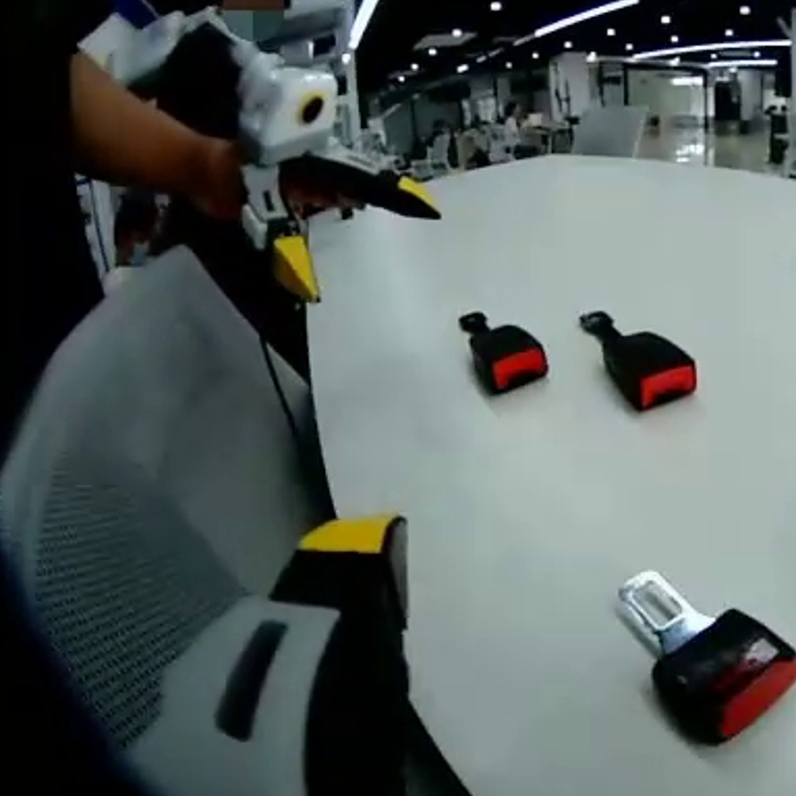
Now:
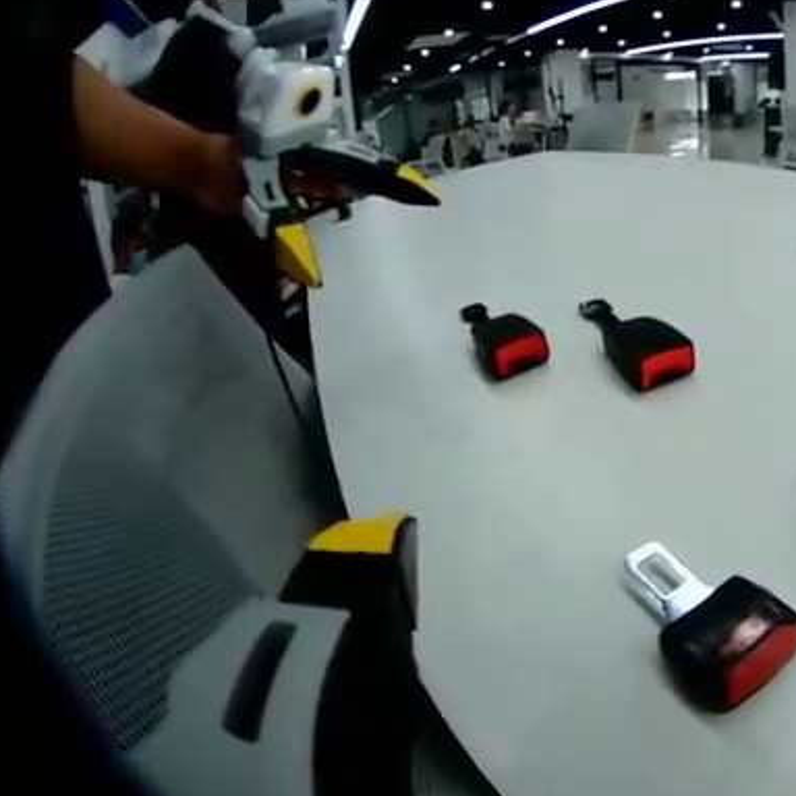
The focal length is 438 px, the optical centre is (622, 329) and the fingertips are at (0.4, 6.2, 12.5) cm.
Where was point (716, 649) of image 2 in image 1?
[710, 683]
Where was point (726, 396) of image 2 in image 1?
[727, 418]
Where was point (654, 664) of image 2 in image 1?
[647, 695]
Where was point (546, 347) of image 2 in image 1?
[544, 361]
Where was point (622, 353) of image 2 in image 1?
[623, 370]
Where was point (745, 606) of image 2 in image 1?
[741, 640]
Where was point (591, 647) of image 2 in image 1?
[584, 670]
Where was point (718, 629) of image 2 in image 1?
[713, 662]
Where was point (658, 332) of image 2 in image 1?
[659, 349]
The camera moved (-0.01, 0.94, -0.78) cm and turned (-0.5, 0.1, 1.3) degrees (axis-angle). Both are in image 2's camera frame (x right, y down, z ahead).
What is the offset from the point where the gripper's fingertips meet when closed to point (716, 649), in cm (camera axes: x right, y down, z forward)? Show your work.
Match in image 1: (710, 683)
Lens distortion: too large to triangulate
Depth by eye: about 13.0 cm
Right of the camera: about 3.5 cm
Down from the camera: about 12.1 cm
Offset = (right, down, depth) - fingertips = (3.5, 12.1, 13.0) - (0.4, 6.2, 12.5) = (3.1, 5.9, 0.5) cm
Between the fingers? no
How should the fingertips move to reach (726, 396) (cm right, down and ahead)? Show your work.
Match in image 1: (727, 418)
Lens distortion: small
With the camera's turn undone = (727, 418) rotated by (0.5, -0.1, -1.3) degrees = (728, 412)
Disparity in y = 412 - 396 = 16 px
Pixels from centre = 412 - 329 = 83 px
Depth = (focal length * move down - pixels from centre * move ahead) / disparity = (438 * 0.94 - 83 * (-0.78)) / 16 = (411.72 - (-64.74)) / 16 = 476.46 / 16 = 29.8 cm
Right of the camera: about 7.3 cm
Down from the camera: about 4.7 cm
Offset = (right, down, depth) - fingertips = (7.3, 4.7, 29.8) - (0.4, 6.2, 12.5) = (6.9, -1.5, 17.3) cm
Between the fingers? no
